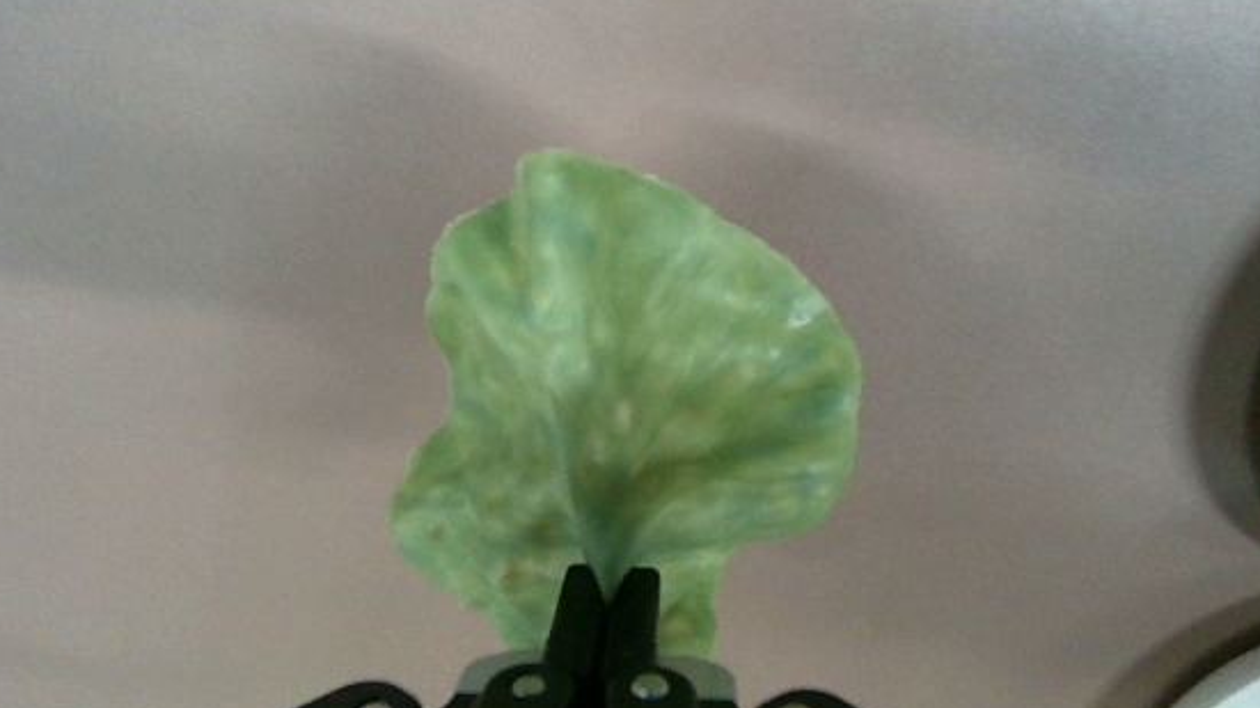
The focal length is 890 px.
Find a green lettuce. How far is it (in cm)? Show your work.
Location: (656, 379)
Endpoints: (605, 591), (671, 186)
Apparent size = √((671 - 605)² + (591 - 186)²) = 410 px
Physical size ≈ 7.0 cm
Depth = focal length × physical size / apparent size = 890 × 7.0 / 410 = 15.2 cm
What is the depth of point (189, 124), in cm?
24.9
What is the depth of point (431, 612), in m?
0.330
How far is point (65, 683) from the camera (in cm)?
34.0
